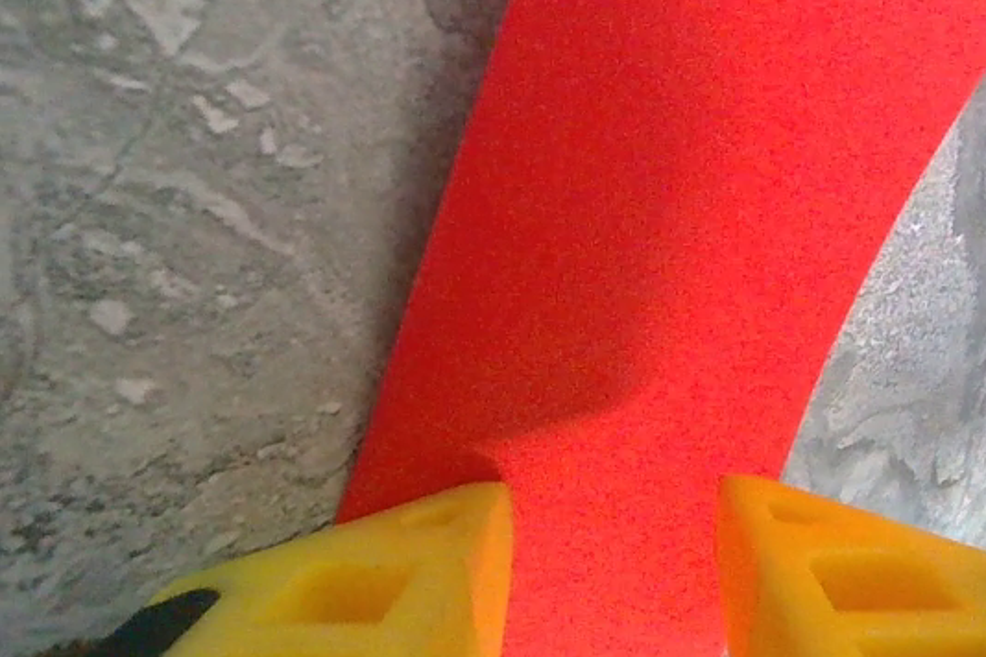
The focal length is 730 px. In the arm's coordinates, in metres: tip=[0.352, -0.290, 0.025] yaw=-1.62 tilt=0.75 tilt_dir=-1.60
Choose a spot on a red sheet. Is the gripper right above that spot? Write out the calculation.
Red sheet: at (735, 133)
Spot straight below the gripper: (561, 480)
Gap right in the picture ≈ 0.030 m
Gap up in the picture ≈ 0.044 m
Picture right, in the arm's axes = (cos(yaw), sin(yaw)) = (cos(-1.62), sin(-1.62)) = (-0.049, -0.999)
Picture up, in the arm's axes = (-sin(yaw), cos(yaw)) = (0.999, -0.049)
Move = gap right × picture right + gap up × picture up = 0.030 × (-0.049, -0.999) + 0.044 × (0.999, -0.049) = (0.042, -0.032) m
New position = tip + move = (0.352, -0.290) + (0.042, -0.032) = (0.394, -0.322) m
Distance to move = √(0.042² + (-0.032)²) = 0.053 m
Lined up (within 0.02 m)? 0.053 ≥ 0.02, so no
